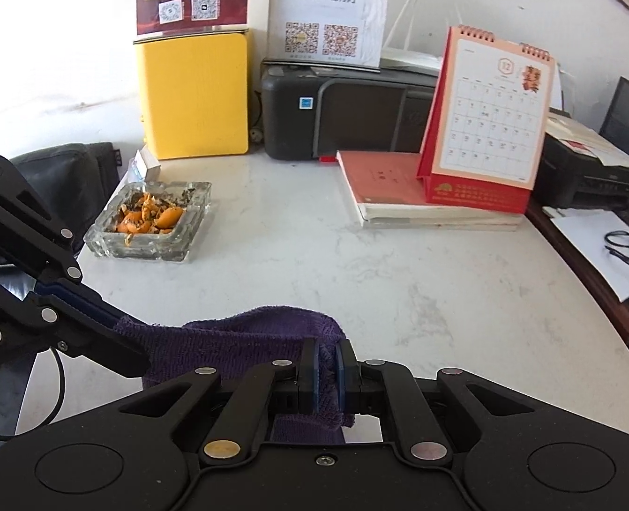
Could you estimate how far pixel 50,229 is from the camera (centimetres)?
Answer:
~13.7 cm.
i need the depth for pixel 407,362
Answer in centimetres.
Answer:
~30.0 cm.
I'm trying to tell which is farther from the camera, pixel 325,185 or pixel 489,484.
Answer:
Pixel 325,185.
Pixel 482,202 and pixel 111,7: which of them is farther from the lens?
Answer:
Pixel 111,7.
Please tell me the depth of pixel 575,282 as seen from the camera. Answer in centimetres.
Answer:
~39.6 cm.
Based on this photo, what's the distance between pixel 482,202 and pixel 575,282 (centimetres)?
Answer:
~18.3 cm.
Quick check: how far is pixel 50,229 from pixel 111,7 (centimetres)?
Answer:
~76.9 cm.
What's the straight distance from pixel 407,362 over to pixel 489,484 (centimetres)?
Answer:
~27.0 cm.
